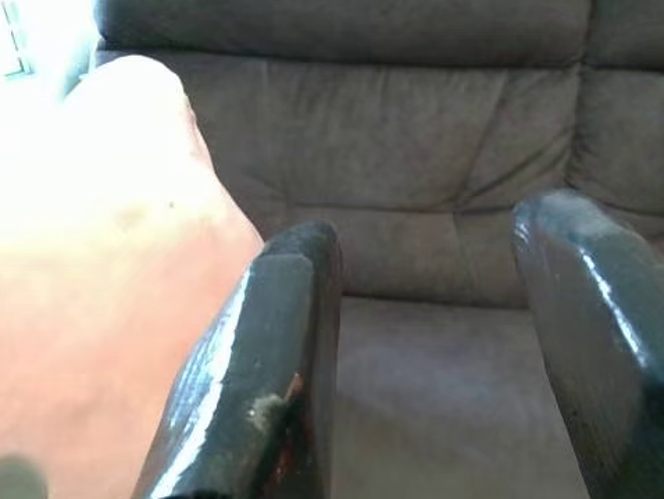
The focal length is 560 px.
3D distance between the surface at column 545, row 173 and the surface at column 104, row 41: 26 inches
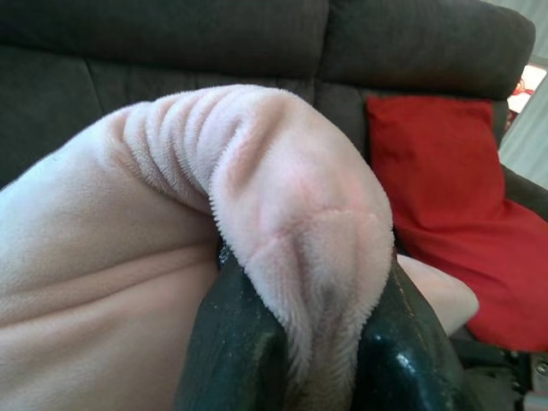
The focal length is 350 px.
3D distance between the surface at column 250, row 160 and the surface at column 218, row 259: 2 inches
